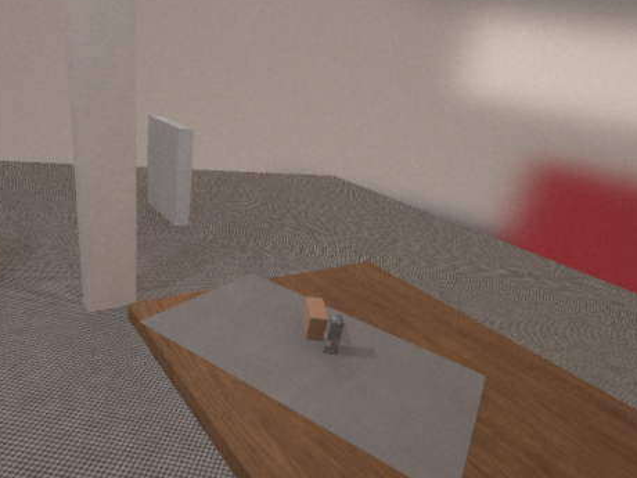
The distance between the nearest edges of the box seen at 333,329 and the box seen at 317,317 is 0.7 cm.
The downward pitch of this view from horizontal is 19 degrees.
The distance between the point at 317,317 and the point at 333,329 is 3.7 cm.
